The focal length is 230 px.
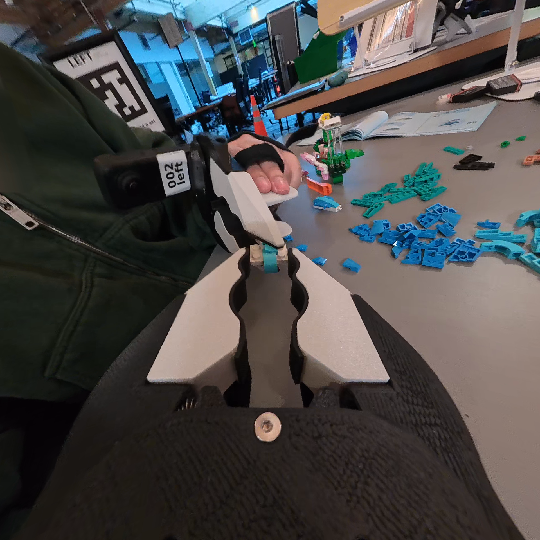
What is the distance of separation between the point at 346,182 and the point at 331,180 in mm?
32

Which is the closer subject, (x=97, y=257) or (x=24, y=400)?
(x=24, y=400)

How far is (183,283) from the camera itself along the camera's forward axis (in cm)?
33.8

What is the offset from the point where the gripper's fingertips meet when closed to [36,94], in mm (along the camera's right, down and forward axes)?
(-238, -166, 79)

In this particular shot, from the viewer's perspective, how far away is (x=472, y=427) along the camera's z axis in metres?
0.123

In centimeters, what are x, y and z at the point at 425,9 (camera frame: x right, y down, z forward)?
(42.5, -71.3, 61.9)

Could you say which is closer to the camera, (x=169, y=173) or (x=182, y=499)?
(x=182, y=499)

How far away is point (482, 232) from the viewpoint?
0.695 feet

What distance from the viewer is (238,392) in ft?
0.574

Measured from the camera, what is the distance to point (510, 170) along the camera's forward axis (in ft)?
0.887

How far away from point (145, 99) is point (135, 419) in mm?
1094

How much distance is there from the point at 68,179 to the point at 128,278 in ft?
0.393

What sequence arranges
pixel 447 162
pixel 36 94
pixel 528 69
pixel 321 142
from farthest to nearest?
pixel 528 69
pixel 321 142
pixel 447 162
pixel 36 94

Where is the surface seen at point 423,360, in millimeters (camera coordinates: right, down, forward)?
(46, 27, 68)

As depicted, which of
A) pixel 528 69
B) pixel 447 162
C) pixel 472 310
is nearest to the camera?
pixel 472 310

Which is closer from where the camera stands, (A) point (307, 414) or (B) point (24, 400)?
(A) point (307, 414)

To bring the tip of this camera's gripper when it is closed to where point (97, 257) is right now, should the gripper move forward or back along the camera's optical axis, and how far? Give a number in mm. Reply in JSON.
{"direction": "forward", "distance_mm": 94}

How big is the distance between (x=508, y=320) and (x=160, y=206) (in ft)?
1.298

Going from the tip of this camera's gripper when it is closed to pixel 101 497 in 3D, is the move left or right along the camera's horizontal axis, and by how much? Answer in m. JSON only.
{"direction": "left", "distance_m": 0.030}

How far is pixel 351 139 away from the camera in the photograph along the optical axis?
0.526 m

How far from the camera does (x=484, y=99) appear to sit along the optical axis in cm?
45.5

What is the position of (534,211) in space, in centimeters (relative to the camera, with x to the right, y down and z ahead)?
(23.9, -5.3, 20.5)

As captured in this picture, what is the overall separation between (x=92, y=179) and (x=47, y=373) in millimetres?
205

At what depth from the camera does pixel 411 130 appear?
1.466 feet

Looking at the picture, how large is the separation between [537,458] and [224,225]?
8.92 inches

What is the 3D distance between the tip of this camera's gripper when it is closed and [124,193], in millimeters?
147

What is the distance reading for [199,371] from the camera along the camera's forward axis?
65 millimetres
